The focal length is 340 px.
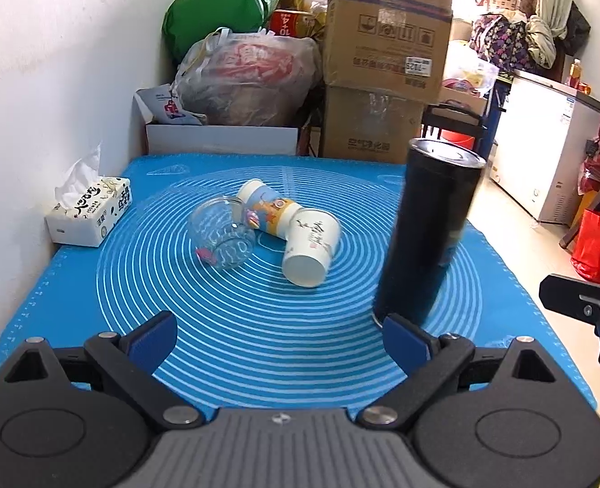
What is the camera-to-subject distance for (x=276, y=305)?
0.368 meters

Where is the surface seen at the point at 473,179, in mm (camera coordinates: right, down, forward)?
(136, -49, 237)

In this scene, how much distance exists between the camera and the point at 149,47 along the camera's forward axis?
2.249 feet

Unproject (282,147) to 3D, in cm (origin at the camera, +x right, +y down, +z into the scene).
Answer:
(-3.8, -21.8, 74.4)

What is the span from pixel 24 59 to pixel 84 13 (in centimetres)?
17.6

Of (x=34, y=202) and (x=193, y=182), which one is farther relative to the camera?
(x=193, y=182)

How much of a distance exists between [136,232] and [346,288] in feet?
1.011

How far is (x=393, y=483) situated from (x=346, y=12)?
0.727 meters

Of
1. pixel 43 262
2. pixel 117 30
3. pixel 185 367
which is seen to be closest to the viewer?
pixel 185 367

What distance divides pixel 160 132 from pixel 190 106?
0.307 feet

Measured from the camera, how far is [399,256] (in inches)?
11.59

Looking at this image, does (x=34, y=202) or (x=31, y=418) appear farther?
(x=34, y=202)

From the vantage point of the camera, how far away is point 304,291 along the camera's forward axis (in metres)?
0.391

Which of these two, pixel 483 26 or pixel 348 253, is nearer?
pixel 348 253

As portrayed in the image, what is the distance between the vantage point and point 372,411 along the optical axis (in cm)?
6.3

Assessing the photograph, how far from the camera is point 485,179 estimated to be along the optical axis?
2114 millimetres

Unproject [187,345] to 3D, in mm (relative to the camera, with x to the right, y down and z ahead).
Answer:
(-108, 99, 307)

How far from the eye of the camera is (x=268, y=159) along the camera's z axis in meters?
0.731

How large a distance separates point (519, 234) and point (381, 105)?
50.44 inches

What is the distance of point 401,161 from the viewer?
2.723 feet

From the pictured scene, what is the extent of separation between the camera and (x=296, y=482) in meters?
0.044

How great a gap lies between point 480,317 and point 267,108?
0.620 m

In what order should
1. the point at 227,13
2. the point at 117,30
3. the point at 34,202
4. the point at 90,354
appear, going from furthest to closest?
the point at 227,13 → the point at 117,30 → the point at 34,202 → the point at 90,354
